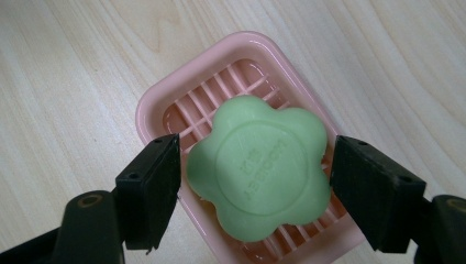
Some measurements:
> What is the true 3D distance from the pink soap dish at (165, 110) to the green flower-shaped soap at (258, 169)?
62 mm
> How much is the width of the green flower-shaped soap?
57 mm
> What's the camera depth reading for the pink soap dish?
129 mm
